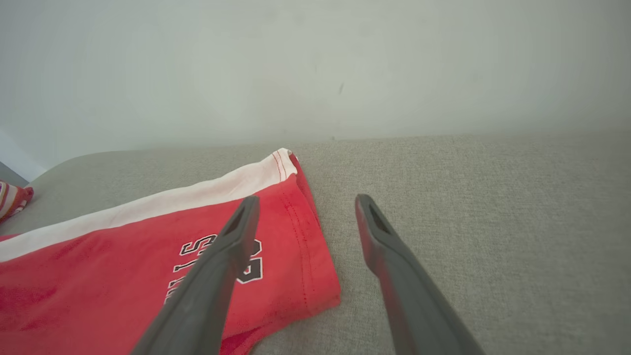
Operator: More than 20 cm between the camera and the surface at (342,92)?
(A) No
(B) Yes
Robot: (B) Yes
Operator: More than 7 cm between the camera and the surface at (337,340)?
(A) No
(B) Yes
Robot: (B) Yes
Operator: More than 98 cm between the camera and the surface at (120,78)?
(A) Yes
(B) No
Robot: (B) No
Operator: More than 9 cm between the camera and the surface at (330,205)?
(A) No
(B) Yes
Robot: (B) Yes
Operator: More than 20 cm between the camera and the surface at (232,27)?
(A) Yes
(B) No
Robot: (A) Yes
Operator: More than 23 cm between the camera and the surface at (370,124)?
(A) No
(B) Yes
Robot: (B) Yes
